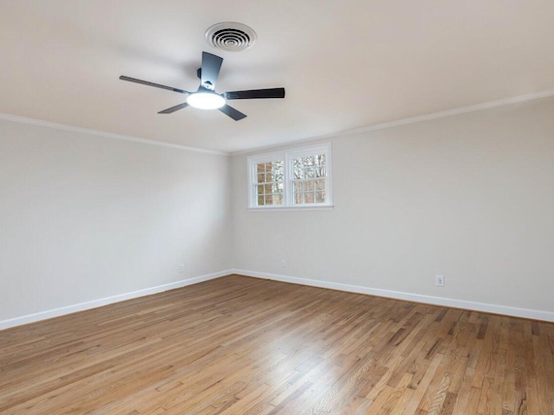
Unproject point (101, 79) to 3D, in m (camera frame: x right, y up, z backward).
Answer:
(-1.61, 1.17, -2.71)

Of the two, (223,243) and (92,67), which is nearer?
(92,67)

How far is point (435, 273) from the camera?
4111mm

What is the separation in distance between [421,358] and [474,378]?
1.34ft

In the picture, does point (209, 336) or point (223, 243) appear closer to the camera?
point (209, 336)

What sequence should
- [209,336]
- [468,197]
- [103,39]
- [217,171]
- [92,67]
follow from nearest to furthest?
[103,39]
[92,67]
[209,336]
[468,197]
[217,171]

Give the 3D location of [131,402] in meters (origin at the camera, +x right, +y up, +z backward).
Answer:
(-1.02, -1.37, -2.01)

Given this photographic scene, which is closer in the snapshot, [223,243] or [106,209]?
[106,209]

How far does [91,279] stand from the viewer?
13.8 ft

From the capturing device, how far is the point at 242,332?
327cm

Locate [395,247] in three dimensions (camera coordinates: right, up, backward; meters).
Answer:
(1.71, -0.59, -4.42)

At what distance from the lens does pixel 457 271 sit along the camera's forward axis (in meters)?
3.95

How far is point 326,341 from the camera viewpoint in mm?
2986

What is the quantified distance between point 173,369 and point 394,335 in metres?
2.20

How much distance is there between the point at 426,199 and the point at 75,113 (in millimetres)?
4644

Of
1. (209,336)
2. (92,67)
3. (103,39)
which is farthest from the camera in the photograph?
(209,336)

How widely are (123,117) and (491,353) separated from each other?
4706mm

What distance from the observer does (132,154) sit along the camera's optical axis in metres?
4.75

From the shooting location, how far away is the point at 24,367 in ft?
8.25

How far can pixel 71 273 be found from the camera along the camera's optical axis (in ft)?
13.1

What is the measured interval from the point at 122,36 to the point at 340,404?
2.94 meters

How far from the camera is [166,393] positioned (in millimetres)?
2129

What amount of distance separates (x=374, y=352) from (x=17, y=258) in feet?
13.9
